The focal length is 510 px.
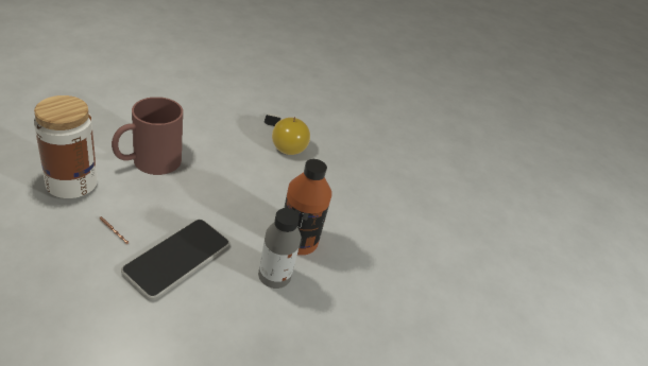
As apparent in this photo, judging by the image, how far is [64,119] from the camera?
2.190 ft

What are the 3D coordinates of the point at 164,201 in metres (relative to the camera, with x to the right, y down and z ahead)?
(-0.247, 0.028, 0.788)

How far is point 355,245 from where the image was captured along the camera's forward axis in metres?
0.799

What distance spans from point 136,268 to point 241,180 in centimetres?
24.1

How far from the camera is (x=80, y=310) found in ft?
2.055

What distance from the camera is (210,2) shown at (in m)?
1.367

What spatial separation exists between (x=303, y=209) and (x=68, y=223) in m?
0.334

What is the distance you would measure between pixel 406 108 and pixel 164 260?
656 millimetres

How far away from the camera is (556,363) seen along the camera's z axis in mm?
713

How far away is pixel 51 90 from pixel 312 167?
57.6cm

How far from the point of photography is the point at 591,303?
808 millimetres

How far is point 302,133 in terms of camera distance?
899mm

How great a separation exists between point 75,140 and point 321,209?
34.8cm

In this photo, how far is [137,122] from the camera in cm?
76.8

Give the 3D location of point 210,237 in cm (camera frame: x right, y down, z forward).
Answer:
(-16.4, 7.8, 74.3)

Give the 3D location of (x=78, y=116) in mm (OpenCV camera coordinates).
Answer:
(-332, -90, 678)

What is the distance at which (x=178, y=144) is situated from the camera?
0.820 metres
